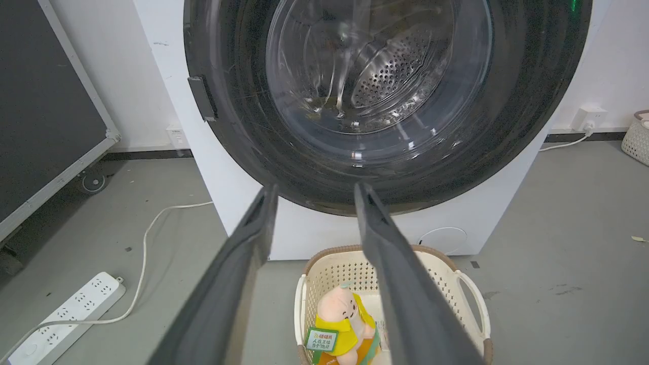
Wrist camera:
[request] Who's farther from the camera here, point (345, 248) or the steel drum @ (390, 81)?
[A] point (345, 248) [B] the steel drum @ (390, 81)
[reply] [A] point (345, 248)
